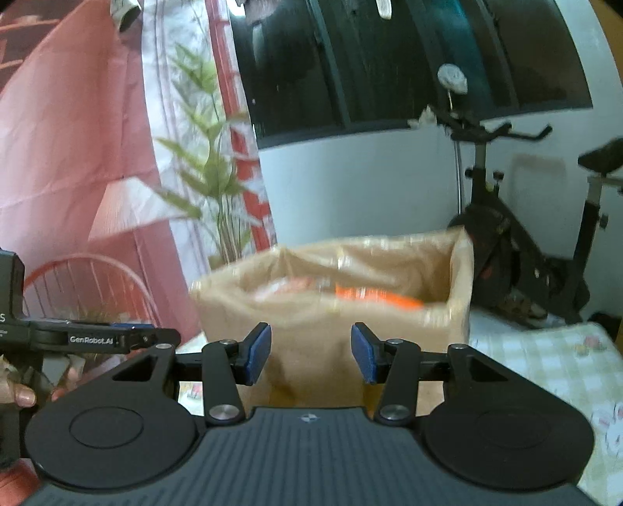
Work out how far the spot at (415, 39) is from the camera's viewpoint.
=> Approx. 137.2 cm.
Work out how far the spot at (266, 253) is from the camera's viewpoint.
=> Approx. 44.2 cm.
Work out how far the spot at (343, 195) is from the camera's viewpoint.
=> Approx. 129.8 cm.
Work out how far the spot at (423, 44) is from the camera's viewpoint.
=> Approx. 136.2 cm.
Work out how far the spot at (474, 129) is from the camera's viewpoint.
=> Approx. 98.0 cm.
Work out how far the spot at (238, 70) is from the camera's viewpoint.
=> Approx. 80.8 cm.
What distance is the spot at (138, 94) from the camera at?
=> Approx. 54.6 cm.
